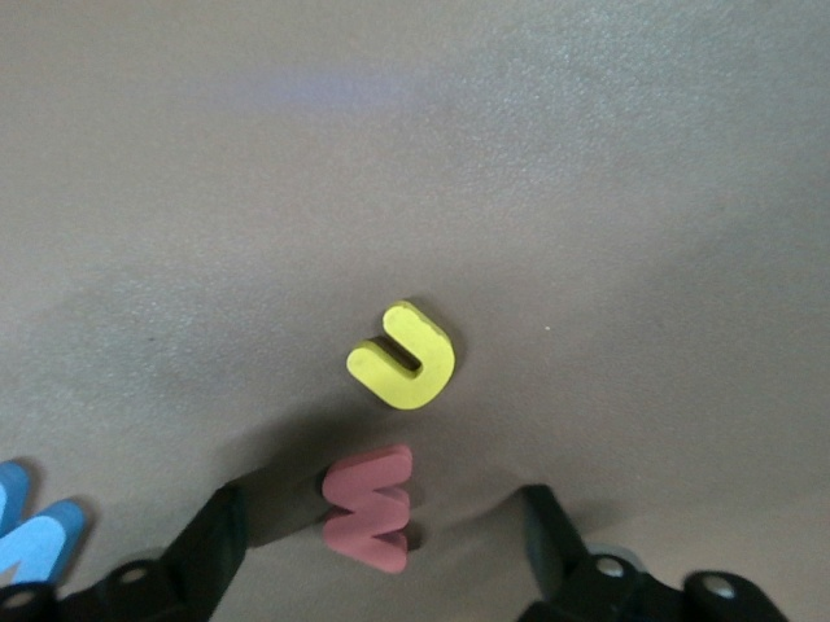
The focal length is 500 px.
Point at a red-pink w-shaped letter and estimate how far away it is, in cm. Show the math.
Position in the image: (370, 509)
Edge pixels: (331, 507), (411, 509)
Span in pixels = sqrt((411 - 331)^2 + (509 - 507)^2) = 80 px
Actual span ≈ 2.4 cm
Distance = focal length * actual span / span in pixels = 500 * 2.4 / 80 = 15.0 cm
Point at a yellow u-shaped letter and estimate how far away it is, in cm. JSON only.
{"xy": [433, 367], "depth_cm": 13.0}
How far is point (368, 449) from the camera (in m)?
0.143
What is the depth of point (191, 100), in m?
0.126
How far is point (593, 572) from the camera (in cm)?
10.3
